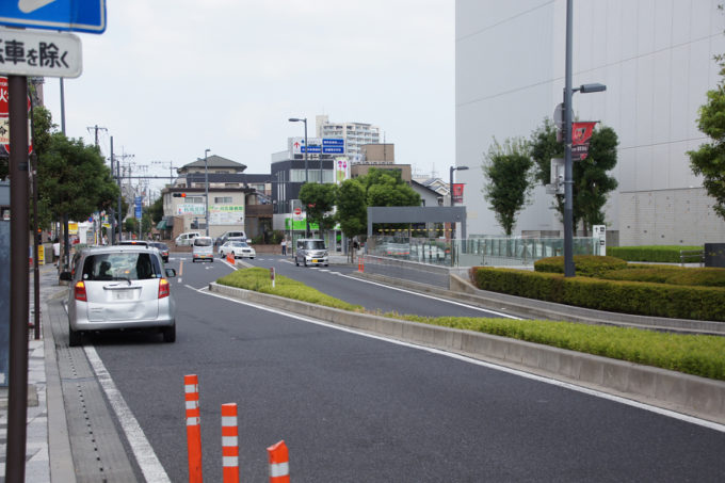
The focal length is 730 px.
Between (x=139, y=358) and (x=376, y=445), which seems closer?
(x=376, y=445)

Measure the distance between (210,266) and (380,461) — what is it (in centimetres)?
4545

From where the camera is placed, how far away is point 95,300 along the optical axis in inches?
507

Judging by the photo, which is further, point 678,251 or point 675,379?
point 678,251

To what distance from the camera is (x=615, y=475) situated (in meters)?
5.79

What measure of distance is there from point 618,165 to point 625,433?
4527cm

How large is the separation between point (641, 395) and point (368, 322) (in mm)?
7712

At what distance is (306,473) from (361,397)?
2.82m

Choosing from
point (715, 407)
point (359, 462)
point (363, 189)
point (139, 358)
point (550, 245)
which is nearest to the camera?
point (359, 462)

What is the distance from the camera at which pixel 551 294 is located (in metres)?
22.7

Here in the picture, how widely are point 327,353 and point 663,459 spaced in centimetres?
669

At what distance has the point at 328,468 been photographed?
19.9 ft

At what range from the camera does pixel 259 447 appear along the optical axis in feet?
22.1

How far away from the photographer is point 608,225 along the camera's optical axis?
49000 millimetres

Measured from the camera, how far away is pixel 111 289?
13008mm

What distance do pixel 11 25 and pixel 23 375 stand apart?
70.4 inches

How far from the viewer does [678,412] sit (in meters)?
7.70

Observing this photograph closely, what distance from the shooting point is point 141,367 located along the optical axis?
11.0m

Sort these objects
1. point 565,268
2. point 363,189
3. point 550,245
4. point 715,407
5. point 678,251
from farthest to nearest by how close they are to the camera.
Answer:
1. point 363,189
2. point 678,251
3. point 550,245
4. point 565,268
5. point 715,407

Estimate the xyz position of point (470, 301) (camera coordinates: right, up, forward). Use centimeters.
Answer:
(394, -217, 2673)

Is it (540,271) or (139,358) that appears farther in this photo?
(540,271)

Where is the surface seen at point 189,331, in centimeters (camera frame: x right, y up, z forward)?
(-370, -191, 1567)

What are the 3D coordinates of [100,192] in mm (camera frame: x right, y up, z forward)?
(-11768, 2205, 33000)
